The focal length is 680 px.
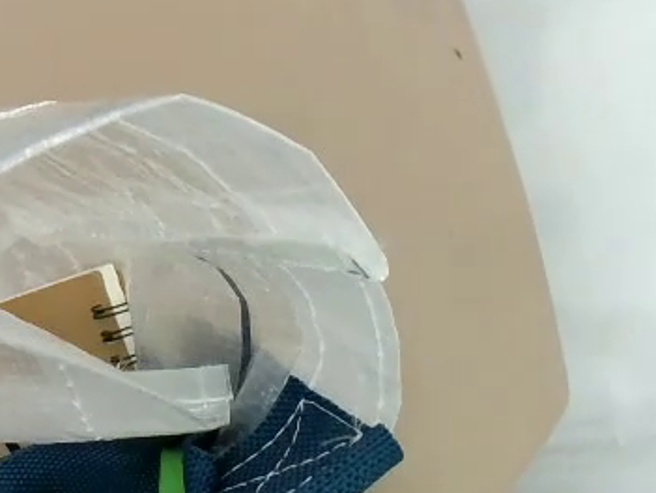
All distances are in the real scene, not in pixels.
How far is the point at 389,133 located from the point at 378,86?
45mm

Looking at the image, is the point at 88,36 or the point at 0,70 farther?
the point at 88,36

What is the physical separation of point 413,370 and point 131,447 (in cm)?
45.8

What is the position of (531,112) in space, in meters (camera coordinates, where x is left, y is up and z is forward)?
(-0.407, 0.267, 1.296)

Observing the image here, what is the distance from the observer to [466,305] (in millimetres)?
673

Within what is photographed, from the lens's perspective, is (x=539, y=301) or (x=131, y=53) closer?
(x=131, y=53)

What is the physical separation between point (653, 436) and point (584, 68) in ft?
2.471

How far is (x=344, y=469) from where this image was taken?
11.7 centimetres

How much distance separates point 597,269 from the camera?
1291 mm

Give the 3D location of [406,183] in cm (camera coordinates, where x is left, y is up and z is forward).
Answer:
(-7.3, 5.8, 62.2)

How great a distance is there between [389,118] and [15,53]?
0.365m

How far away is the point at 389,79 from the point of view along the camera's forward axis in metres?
0.637

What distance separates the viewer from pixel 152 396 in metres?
0.130

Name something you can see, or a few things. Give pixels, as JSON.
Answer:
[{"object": "shopping bag", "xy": [45, 355]}]

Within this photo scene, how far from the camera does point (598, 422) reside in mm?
1356

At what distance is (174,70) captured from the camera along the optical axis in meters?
0.422

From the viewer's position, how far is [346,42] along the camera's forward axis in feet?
1.943

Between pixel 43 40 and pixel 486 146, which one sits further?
pixel 486 146
